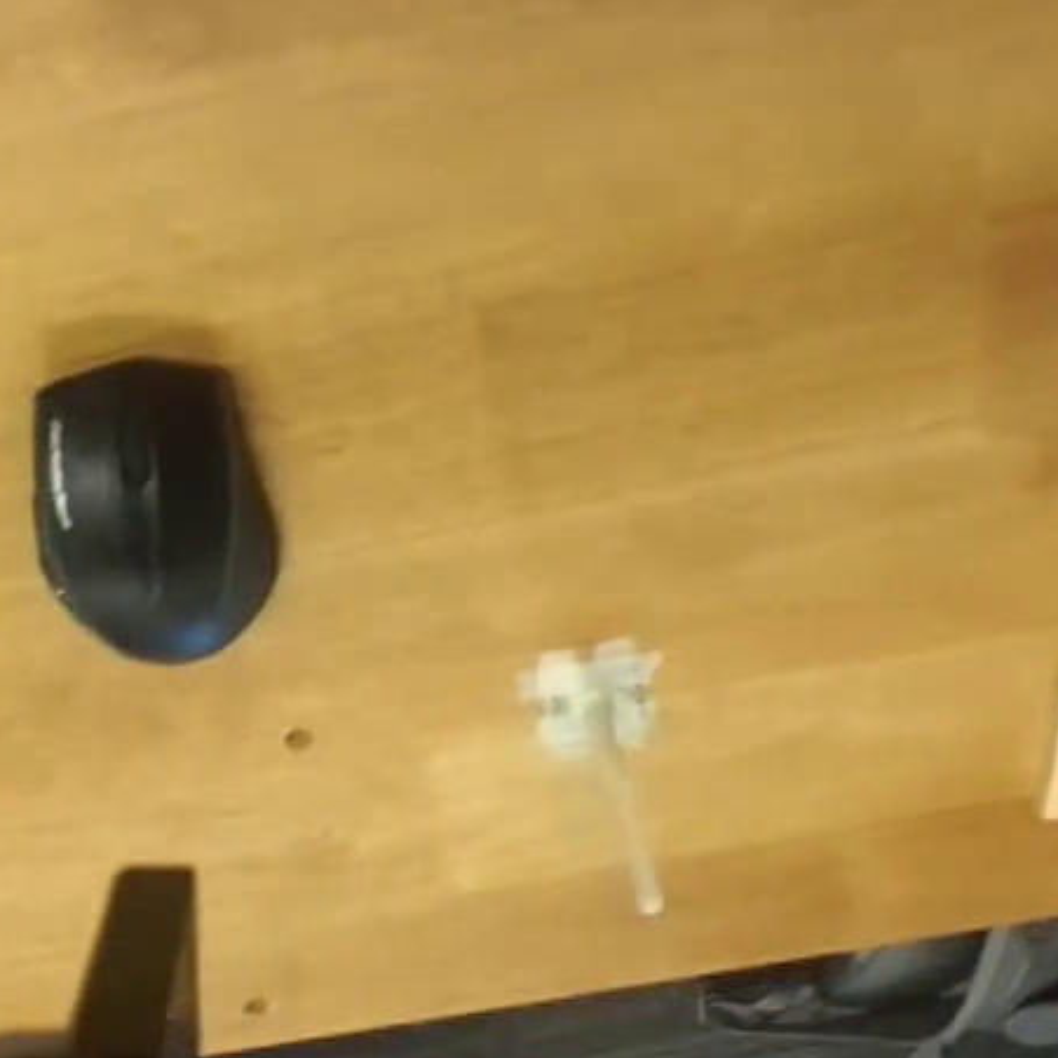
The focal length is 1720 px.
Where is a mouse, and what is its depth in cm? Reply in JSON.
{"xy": [156, 517], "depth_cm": 48.4}
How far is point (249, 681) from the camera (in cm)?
56.1
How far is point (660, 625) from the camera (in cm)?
55.6
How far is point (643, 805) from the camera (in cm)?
60.6
